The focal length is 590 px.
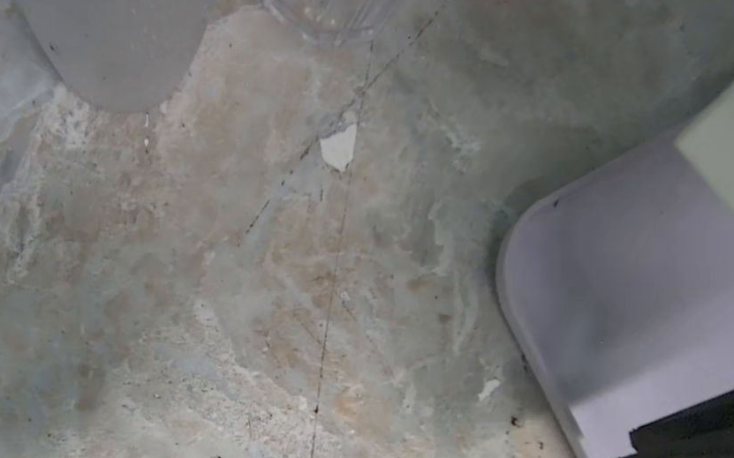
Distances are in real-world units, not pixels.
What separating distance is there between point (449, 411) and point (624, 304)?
0.093m

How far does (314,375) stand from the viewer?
0.751 feet

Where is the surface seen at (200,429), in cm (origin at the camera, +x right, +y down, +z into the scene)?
(-6.2, 7.0, 20.7)

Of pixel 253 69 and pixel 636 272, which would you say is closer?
pixel 253 69

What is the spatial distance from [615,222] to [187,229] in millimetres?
187

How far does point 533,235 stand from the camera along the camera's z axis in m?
0.278

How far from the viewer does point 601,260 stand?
0.286 metres

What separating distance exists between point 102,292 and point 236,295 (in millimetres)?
51

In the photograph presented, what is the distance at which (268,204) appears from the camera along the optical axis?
0.244 meters

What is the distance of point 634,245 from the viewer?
0.294 metres

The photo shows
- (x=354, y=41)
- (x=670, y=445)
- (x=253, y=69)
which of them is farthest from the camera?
(x=354, y=41)

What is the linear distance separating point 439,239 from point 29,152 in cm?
16.8

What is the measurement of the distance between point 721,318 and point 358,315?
16.7 cm

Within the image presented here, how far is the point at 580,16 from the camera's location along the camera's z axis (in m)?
0.326

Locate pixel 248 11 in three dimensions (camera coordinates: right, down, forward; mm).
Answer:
(-53, -84, 267)

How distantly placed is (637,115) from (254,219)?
0.616 ft

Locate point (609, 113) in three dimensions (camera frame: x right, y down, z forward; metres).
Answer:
(0.105, -0.045, 0.315)

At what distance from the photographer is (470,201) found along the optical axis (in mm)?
276

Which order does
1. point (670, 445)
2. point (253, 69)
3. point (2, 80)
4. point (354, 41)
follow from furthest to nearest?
point (354, 41) → point (253, 69) → point (2, 80) → point (670, 445)

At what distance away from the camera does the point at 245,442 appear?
212 millimetres

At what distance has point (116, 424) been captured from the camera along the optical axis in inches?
7.76

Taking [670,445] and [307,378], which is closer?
[670,445]

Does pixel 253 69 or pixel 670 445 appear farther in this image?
pixel 253 69
